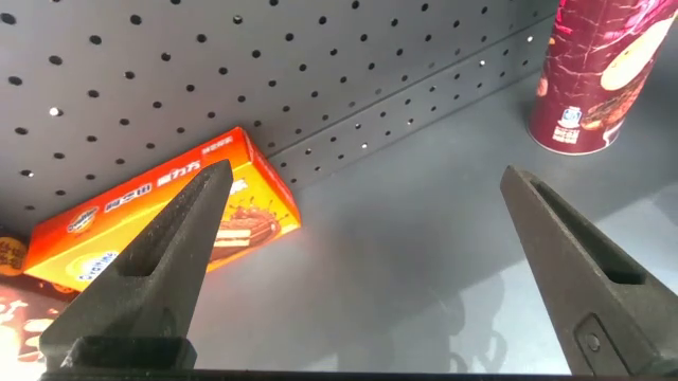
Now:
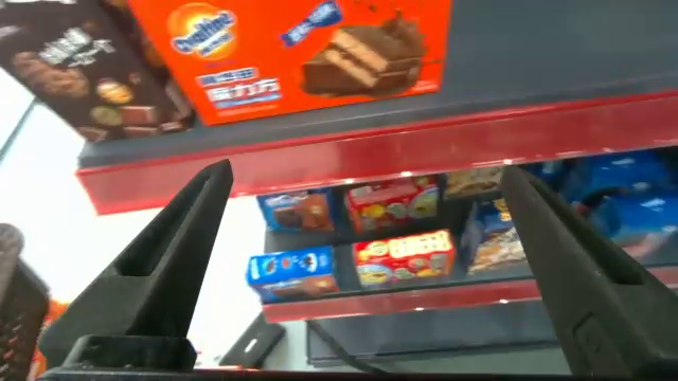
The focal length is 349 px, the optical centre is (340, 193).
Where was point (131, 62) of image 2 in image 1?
out of view
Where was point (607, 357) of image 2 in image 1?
on the gripper
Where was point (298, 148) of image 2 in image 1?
out of view
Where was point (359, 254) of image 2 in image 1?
out of view
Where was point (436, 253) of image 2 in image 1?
out of view
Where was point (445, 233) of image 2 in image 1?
out of view
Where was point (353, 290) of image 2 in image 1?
out of view
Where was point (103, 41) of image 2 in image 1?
out of view
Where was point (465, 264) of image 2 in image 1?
out of view
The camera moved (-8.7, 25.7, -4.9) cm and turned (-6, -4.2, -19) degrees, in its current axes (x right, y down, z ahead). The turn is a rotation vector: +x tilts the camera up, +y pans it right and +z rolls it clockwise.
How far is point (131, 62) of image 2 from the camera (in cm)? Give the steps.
Match in image 1: out of view, so can't triangulate
Depth by eye ≈ 21.2 cm
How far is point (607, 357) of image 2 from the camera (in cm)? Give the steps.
Match in image 1: it moves with the camera, so can't triangulate
Depth by eye ≈ 7.5 cm
